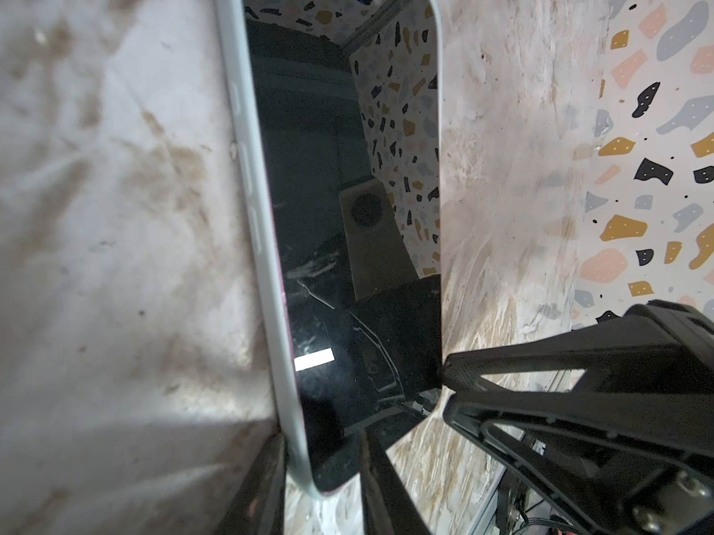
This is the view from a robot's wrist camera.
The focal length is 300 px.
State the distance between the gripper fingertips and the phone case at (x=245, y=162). 8.3 cm
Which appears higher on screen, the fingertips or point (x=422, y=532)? the fingertips
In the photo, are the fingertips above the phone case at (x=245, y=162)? no
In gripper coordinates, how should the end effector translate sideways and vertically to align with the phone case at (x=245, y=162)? 1.8 cm left, 7.9 cm up
